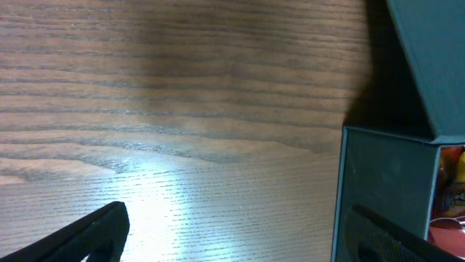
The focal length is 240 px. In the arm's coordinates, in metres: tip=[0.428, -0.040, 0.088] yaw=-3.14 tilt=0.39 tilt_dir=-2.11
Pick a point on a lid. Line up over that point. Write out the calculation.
Lid: pixel (429, 19)
Going straight down, the gripper lands at: (207, 158)
Offset right in the picture ≈ 0.146 m
Offset up in the picture ≈ 0.104 m
Picture right, in the arm's axes = (cos(yaw), sin(yaw)) = (cos(-3.14), sin(-3.14)) = (-1.000, -0.002)
Picture up, in the arm's axes = (-sin(yaw), cos(yaw)) = (0.002, -1.000)
Move = offset right · picture right + offset up · picture up = 0.146 · (-1.000, -0.002) + 0.104 · (0.002, -1.000) = (-0.146, -0.104) m
Target = tip + move = (0.428, -0.040) + (-0.146, -0.104) = (0.282, -0.144) m
Distance to move = √((-0.146)² + (-0.104)²) = 0.179 m
Lined up already (within 0.02 m)? 0.179 ≥ 0.02, so no
